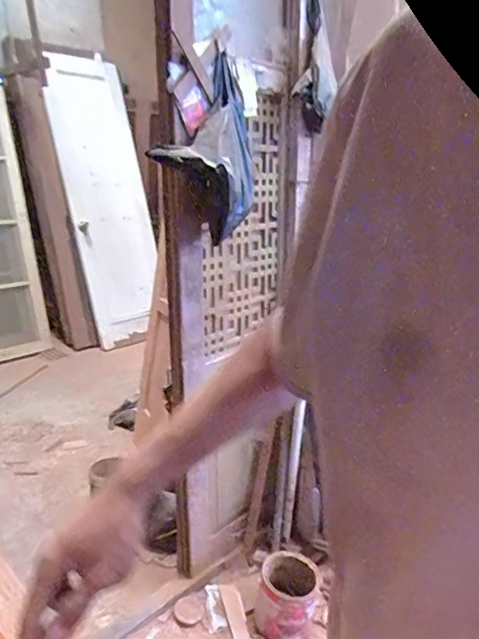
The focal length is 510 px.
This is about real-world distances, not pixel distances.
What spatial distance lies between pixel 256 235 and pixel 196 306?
12.45 inches

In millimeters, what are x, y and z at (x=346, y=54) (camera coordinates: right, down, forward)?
(358, -889, 1707)

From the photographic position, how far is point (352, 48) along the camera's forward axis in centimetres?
173.3

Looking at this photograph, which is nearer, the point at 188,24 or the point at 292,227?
the point at 188,24

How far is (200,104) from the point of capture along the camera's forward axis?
1.351 metres

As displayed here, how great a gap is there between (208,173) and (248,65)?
42.9cm

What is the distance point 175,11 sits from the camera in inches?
50.07

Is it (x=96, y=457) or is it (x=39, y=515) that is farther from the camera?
(x=96, y=457)

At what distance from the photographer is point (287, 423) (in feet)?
6.025

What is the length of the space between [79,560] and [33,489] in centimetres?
211.7

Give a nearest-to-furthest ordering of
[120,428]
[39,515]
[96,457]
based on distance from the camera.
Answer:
[39,515], [96,457], [120,428]

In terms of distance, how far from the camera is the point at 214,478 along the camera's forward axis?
1716 millimetres

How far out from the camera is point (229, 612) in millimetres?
1588

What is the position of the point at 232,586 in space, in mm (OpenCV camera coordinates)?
(-24, 874, 1663)

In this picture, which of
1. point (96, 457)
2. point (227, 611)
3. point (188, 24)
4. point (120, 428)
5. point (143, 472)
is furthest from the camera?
point (120, 428)

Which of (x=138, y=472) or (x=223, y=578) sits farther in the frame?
(x=223, y=578)

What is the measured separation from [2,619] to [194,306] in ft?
3.431

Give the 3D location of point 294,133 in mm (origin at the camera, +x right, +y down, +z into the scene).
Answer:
(174, -591, 1616)

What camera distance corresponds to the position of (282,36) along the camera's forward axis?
1.538 meters

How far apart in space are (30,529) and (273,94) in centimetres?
176.4

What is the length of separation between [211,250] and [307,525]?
1033mm

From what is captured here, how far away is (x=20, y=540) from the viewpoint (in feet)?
6.097

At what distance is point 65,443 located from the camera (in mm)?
2627
